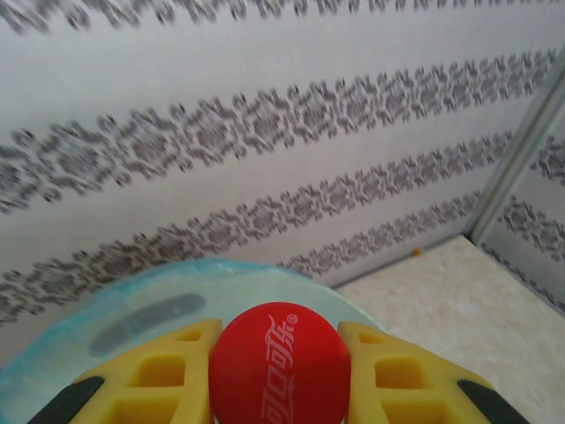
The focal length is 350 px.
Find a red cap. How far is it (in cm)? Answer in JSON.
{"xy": [279, 368], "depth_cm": 7.2}
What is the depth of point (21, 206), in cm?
29.4
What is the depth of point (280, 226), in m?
0.474
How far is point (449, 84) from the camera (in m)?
0.460
